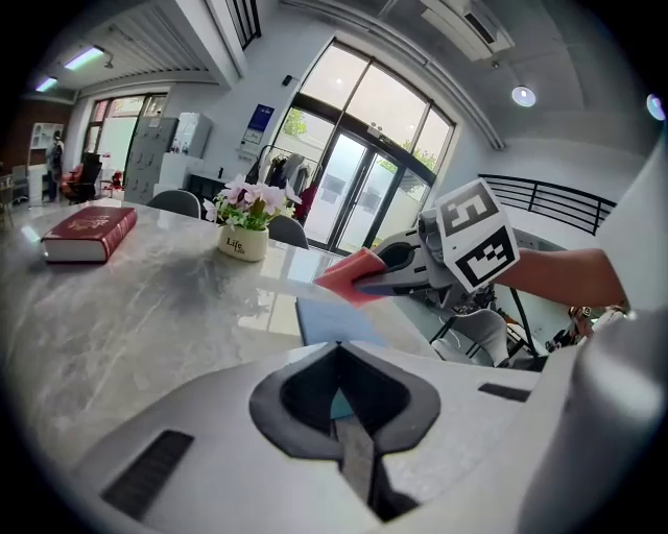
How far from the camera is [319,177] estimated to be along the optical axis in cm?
282.1

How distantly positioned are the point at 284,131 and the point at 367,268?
344.6cm

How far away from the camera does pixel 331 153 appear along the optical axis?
8.899 feet

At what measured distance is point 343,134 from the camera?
2591 millimetres

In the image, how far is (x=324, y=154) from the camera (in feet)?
8.777

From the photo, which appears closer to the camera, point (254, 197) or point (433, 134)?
point (254, 197)

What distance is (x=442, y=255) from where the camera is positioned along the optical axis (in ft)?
0.480

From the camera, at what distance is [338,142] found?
2.663 meters

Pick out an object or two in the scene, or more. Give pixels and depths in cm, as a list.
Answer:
- notebook (332, 321): 27.7 cm
- cloth (348, 274): 20.8 cm

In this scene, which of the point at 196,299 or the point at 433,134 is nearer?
the point at 196,299

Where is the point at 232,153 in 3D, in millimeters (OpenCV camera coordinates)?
(-1729, -1861, 2045)

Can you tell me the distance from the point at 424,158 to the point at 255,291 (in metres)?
4.423

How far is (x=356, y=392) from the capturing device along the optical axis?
8.2 cm

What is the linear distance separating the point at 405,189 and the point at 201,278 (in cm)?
400.0

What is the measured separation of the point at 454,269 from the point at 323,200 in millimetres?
3250

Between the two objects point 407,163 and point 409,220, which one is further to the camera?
point 409,220

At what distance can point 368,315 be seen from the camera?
35.6 centimetres

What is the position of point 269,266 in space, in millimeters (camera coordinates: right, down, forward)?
(-167, 5, 384)
